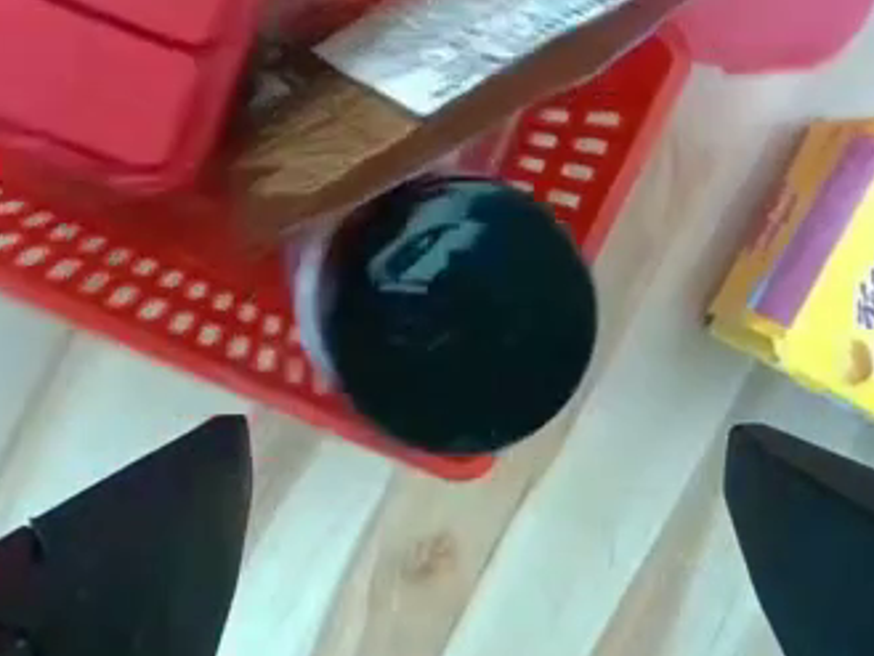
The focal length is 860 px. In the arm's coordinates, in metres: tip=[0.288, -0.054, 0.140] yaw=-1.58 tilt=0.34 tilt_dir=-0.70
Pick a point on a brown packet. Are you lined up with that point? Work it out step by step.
Brown packet: pixel (338, 142)
Where the gripper would land: (445, 414)
Offset right in the picture ~ -0.013 m
Offset up in the picture ~ 0.043 m
Picture right, in the arm's axes = (cos(yaw), sin(yaw)) = (cos(-1.58), sin(-1.58)) = (-0.009, -1.000)
Picture up, in the arm's axes = (-sin(yaw), cos(yaw)) = (1.000, -0.009)
Move = offset right * picture right + offset up * picture up = -0.013 * (-0.009, -1.000) + 0.043 * (1.000, -0.009) = (0.043, 0.013) m
Goal = tip + move = (0.288, -0.054) + (0.043, 0.013) = (0.331, -0.041) m
Length of the move = sqrt(0.043**2 + 0.013**2) = 0.045 m
Lined up (within 0.02 m)? 0.045 >= 0.02, so no
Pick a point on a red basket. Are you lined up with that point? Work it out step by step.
Red basket: pixel (136, 272)
Where the gripper would land: (445, 414)
Offset right in the picture ~ -0.053 m
Offset up in the picture ~ 0.019 m
Picture right, in the arm's axes = (cos(yaw), sin(yaw)) = (cos(-1.58), sin(-1.58)) = (-0.009, -1.000)
Picture up, in the arm's axes = (-sin(yaw), cos(yaw)) = (1.000, -0.009)
Move = offset right * picture right + offset up * picture up = -0.053 * (-0.009, -1.000) + 0.019 * (1.000, -0.009) = (0.019, 0.053) m
Goal = tip + move = (0.288, -0.054) + (0.019, 0.053) = (0.307, -0.001) m
Length of the move = sqrt(0.019**2 + 0.053**2) = 0.056 m
Lined up (within 0.02 m)? 0.056 >= 0.02, so no
